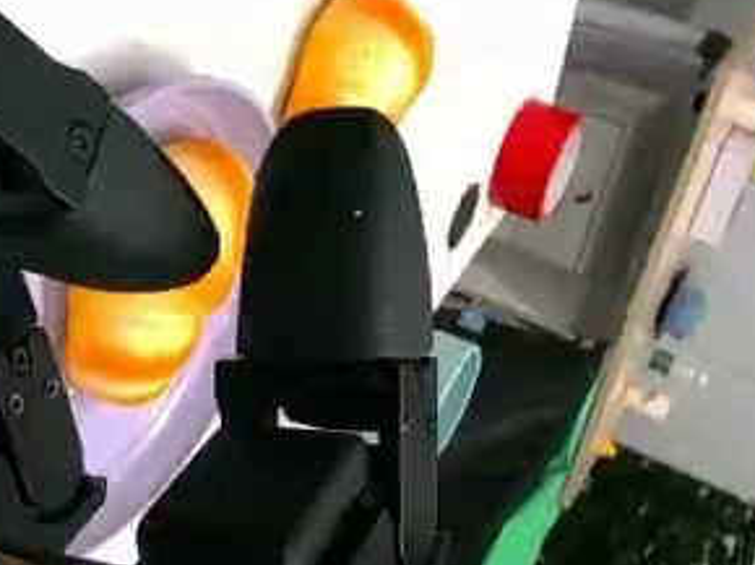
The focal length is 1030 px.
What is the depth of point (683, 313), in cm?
235.8
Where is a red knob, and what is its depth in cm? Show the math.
Location: (529, 162)
Endpoints: (513, 215), (554, 105)
Size in the image = √((554 - 513)² + (215 - 105)²) = 117 px
Physical size ≈ 9.5 cm
Distance from the camera = focal length · physical size / size in the image = 1030 · 9.5 / 117 = 83.6 cm
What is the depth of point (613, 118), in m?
2.220
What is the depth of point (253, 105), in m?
0.398
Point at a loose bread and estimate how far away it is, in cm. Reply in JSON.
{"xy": [360, 48], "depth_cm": 45.4}
